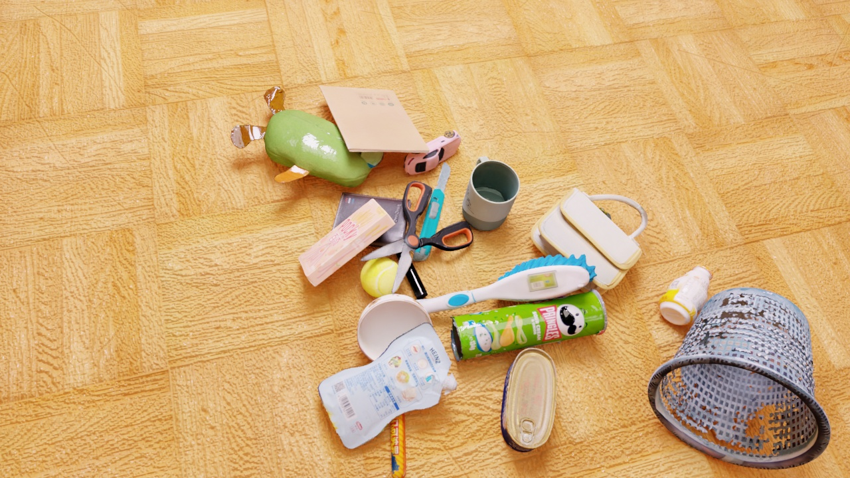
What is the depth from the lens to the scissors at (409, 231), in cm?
99.3
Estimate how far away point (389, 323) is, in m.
0.891
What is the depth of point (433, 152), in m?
1.073
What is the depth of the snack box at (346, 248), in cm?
95.8
